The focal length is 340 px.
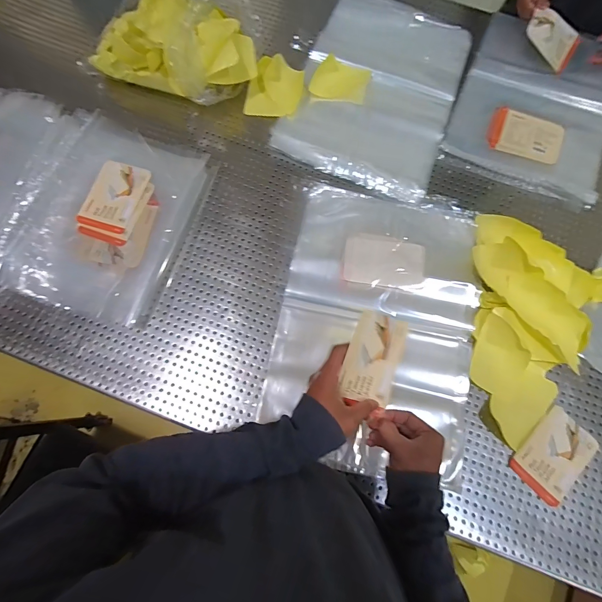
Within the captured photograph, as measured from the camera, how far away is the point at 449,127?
682 millimetres

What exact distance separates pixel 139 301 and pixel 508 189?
0.70 m

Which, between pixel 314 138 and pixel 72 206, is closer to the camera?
pixel 72 206

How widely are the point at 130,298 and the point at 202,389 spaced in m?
0.19

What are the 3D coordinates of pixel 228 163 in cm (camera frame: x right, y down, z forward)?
(-13.6, -25.9, 64.6)

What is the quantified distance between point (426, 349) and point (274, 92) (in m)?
0.58

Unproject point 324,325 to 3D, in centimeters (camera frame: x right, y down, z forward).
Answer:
(4.0, 4.1, 56.8)

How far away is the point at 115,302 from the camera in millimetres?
555

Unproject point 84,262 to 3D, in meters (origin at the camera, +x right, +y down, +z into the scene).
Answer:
(-0.354, -0.063, 0.563)

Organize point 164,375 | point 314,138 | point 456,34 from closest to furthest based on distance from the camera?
point 164,375 → point 314,138 → point 456,34

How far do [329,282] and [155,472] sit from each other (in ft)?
1.18

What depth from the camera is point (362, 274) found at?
1.863ft

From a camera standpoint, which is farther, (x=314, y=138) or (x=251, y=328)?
(x=314, y=138)

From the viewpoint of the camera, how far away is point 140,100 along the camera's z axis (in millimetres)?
721

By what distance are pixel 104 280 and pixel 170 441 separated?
307mm

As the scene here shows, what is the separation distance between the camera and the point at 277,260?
1.998 feet

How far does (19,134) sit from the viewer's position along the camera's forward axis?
0.58m

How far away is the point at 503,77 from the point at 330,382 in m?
0.76

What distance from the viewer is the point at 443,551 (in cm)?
35.6

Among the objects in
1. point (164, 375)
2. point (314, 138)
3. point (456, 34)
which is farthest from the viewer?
point (456, 34)

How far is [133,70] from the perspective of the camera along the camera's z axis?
2.138 ft

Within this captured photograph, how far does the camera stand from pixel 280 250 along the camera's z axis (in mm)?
614

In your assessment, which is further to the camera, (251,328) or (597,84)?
(597,84)
